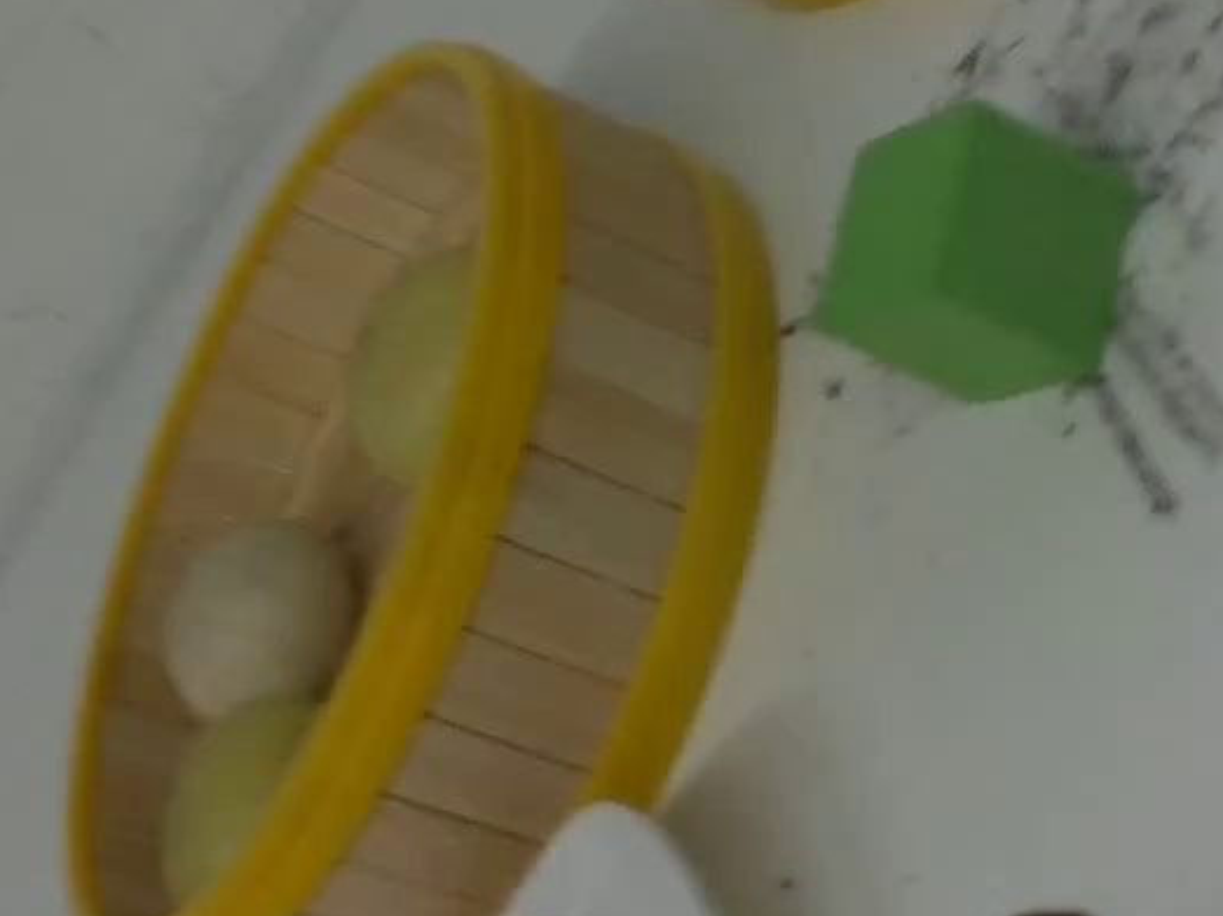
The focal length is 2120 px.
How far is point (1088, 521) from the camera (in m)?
0.32
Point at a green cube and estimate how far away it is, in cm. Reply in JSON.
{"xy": [985, 209], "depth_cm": 32.6}
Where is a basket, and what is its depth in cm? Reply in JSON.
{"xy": [547, 568], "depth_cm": 39.1}
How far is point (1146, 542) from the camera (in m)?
0.31
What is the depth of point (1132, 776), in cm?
29.5
